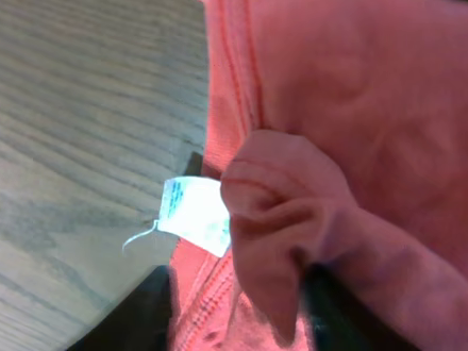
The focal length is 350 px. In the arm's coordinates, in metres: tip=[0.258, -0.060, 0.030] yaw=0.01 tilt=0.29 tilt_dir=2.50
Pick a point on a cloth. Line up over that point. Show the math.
Cloth: at (408, 185)
Where the gripper would land: (236, 283)
Error right in the picture ~ 0.046 m
Error up in the picture ~ 0.024 m
Picture right, in the arm's axes = (cos(yaw), sin(yaw)) = (cos(0.01), sin(0.01)) = (1.000, 0.010)
Picture up, in the arm's axes = (-sin(yaw), cos(yaw)) = (-0.010, 1.000)
Move = error right * picture right + error up * picture up = 0.046 * (1.000, 0.010) + 0.024 * (-0.010, 1.000) = (0.046, 0.024) m
New position = tip + move = (0.258, -0.060) + (0.046, 0.024) = (0.304, -0.036) m
Length of the move = sqrt(0.046**2 + 0.024**2) = 0.052 m
Lined up before moving (within 0.02 m)? 0.052 >= 0.02, so no
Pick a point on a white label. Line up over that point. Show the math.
White label: at (193, 212)
Where the gripper would land: (236, 283)
Error right in the picture ~ -0.025 m
Error up in the picture ~ 0.003 m
Picture right, in the arm's axes = (cos(yaw), sin(yaw)) = (cos(0.01), sin(0.01)) = (1.000, 0.010)
Picture up, in the arm's axes = (-sin(yaw), cos(yaw)) = (-0.010, 1.000)
Move = error right * picture right + error up * picture up = -0.025 * (1.000, 0.010) + 0.003 * (-0.010, 1.000) = (-0.025, 0.003) m
New position = tip + move = (0.258, -0.060) + (-0.025, 0.003) = (0.233, -0.057) m
Length of the move = sqrt((-0.025)**2 + 0.003**2) = 0.025 m
Lined up before moving (within 0.02 m)? 0.025 >= 0.02, so no
